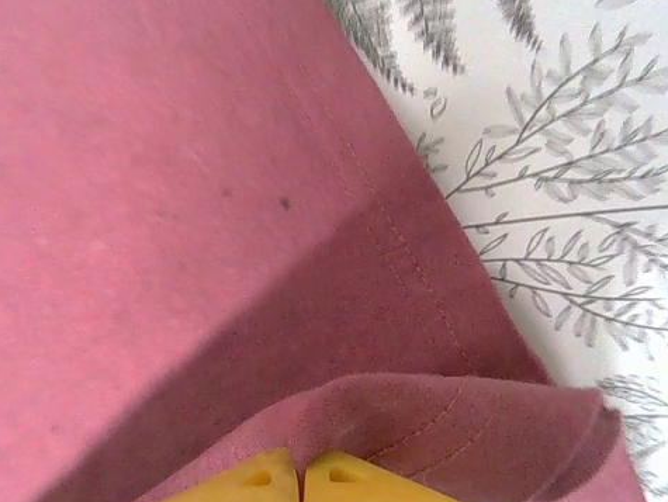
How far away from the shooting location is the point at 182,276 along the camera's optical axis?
16.2 centimetres

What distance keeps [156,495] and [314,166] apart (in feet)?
0.36

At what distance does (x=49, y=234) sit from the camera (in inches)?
6.85

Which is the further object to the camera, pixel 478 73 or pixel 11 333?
pixel 11 333

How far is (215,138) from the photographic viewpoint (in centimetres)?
15.7

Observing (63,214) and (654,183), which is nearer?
(654,183)

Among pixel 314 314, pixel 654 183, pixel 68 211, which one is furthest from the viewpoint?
pixel 68 211

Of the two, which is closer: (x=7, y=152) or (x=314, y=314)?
(x=314, y=314)

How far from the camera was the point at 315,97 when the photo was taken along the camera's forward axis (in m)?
0.15

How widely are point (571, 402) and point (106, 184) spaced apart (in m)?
0.14

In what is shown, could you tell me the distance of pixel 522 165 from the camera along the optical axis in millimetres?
136

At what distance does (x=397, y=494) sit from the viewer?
0.07 meters

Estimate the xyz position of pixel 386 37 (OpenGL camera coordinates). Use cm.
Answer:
(1.3, 5.5, -14.4)

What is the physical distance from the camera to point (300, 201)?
151 mm

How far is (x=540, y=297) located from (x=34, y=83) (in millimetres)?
166

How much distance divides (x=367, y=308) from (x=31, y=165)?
0.12 m

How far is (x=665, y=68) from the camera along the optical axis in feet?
0.42

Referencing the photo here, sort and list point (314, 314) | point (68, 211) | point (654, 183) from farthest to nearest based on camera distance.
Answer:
point (68, 211)
point (314, 314)
point (654, 183)

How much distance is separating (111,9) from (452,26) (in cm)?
10.2

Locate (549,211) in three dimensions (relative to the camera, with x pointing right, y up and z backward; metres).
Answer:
(0.051, 0.009, -0.135)

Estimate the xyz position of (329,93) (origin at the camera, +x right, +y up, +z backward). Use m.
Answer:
(-0.001, 0.042, -0.148)

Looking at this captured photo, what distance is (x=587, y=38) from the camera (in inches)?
5.19
